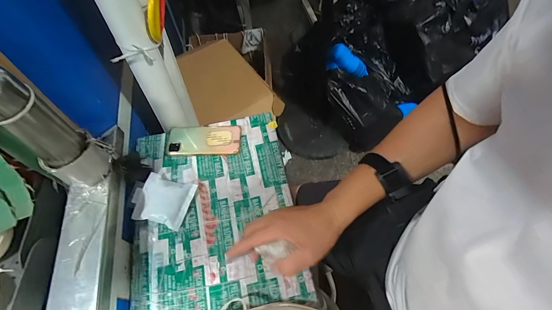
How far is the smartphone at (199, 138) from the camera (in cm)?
67.2
